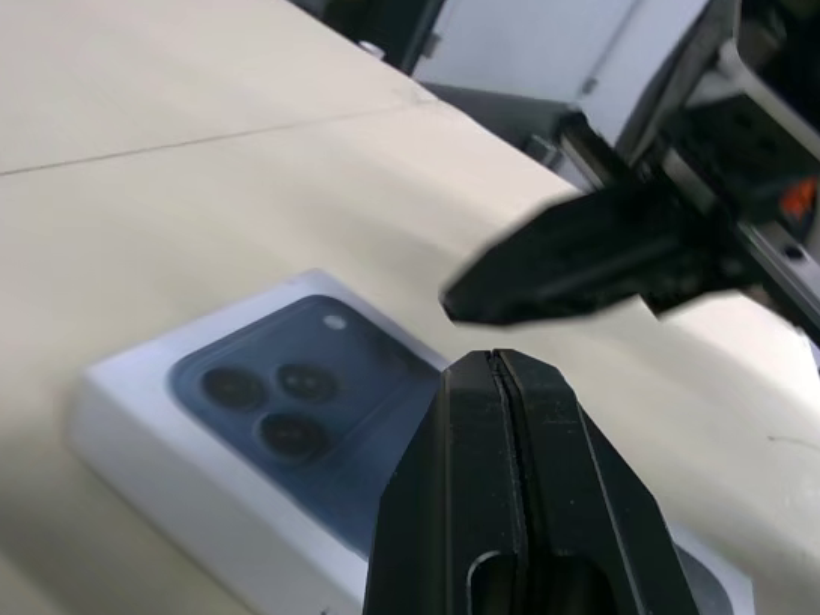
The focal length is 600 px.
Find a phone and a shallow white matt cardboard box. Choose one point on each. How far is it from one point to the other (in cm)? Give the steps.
Phone: pixel (315, 394), depth ≈ 15.4 cm
Shallow white matt cardboard box: pixel (255, 427), depth ≈ 13.6 cm
Gap across the image ≈ 1.1 cm
Depth gap = 15.4 - 13.6 = 1.8 cm
Distance = √(gap across the image² + depth gap²) = √(1.1² + 1.8²) = 2.1 cm
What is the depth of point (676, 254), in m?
0.162
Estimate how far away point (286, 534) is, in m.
0.121
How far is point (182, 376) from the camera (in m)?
0.139
